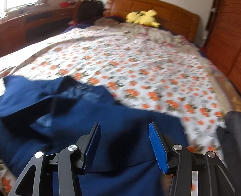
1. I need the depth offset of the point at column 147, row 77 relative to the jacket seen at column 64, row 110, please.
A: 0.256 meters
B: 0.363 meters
A
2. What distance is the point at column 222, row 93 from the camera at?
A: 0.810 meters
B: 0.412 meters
B
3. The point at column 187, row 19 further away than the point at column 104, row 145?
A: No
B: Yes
B
